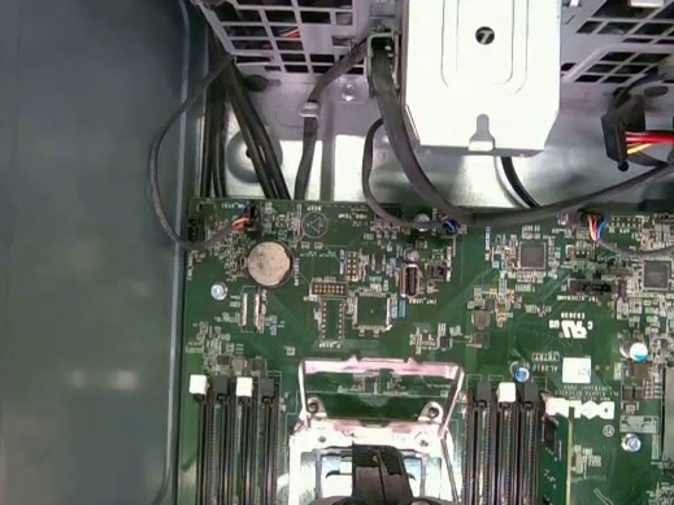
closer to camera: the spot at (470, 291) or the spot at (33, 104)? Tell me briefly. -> The spot at (33, 104) sits closer.
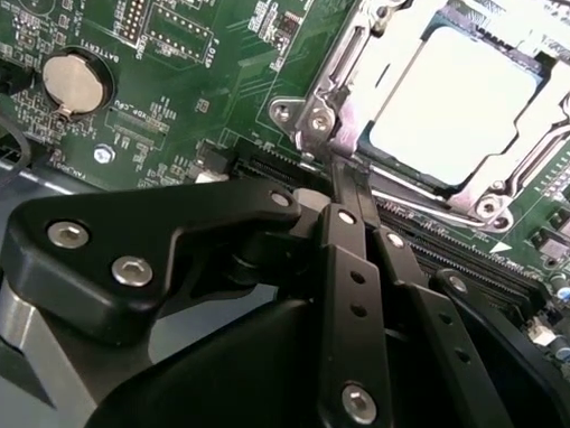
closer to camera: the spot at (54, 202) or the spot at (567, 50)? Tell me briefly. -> The spot at (54, 202) sits closer.
